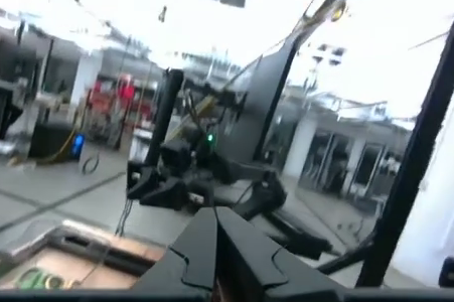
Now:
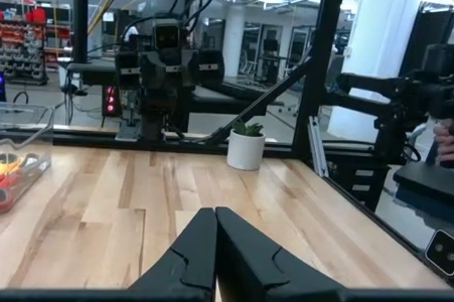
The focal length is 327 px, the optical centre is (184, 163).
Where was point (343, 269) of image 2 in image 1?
out of view
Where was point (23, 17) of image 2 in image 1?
[115, 92]
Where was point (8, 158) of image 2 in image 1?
out of view
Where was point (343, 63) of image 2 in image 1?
[418, 191]
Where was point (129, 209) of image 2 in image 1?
out of view
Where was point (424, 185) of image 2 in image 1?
out of view
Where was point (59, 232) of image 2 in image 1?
out of view
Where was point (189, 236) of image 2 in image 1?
on the gripper
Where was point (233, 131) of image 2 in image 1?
hidden
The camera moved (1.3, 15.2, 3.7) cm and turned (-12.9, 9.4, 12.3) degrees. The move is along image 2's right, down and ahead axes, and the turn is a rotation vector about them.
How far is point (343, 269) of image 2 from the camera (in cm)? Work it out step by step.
In image 1: out of view, so can't triangulate
Depth ~ 39.2 cm
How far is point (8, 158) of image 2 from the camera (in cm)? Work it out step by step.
In image 1: out of view, so can't triangulate
Depth ~ 42.0 cm
